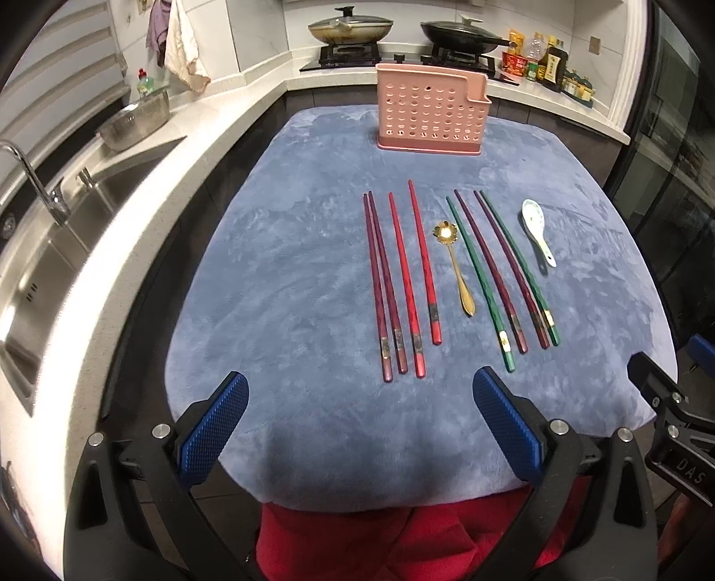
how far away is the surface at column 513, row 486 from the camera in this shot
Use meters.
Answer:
0.162m
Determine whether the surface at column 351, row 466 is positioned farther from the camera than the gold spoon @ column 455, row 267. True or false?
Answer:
False
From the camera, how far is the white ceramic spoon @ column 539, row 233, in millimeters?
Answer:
297mm
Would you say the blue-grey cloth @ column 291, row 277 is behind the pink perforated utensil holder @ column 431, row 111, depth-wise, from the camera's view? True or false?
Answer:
False
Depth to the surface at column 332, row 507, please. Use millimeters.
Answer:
179mm
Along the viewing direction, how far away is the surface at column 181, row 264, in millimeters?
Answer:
348mm
